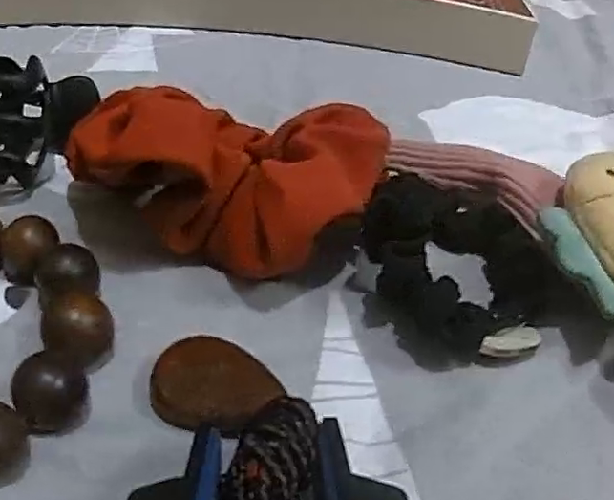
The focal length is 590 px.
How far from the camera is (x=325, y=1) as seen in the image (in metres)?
0.296

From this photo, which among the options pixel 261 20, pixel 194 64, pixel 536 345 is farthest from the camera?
pixel 261 20

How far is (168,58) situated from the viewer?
0.934 feet

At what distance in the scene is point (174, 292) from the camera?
0.547 ft

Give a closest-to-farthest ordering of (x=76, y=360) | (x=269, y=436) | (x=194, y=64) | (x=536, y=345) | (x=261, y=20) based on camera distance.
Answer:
(x=269, y=436) < (x=76, y=360) < (x=536, y=345) < (x=194, y=64) < (x=261, y=20)

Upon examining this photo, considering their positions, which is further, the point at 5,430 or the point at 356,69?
the point at 356,69

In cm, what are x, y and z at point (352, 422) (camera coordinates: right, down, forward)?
(1.2, 4.2, 14.1)

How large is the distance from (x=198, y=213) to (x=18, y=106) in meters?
0.083

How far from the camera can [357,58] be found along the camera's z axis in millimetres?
301

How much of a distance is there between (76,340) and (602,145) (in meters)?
0.249

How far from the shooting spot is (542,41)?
14.12 inches

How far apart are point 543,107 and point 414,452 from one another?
218 mm

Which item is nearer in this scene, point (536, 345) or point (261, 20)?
point (536, 345)

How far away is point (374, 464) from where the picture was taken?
13.3cm

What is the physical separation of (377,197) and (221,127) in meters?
0.050

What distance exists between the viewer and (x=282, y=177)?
0.502 feet

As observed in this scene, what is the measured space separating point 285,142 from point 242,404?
3.14 inches

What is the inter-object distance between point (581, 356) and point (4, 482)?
162mm

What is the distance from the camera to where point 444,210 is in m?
0.180

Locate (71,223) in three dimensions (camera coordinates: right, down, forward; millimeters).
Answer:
(-78, -10, 186)

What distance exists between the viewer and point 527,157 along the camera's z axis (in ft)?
0.808

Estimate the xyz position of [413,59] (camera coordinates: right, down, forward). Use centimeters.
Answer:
(5.9, -10.4, 30.8)

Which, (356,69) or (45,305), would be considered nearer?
(45,305)
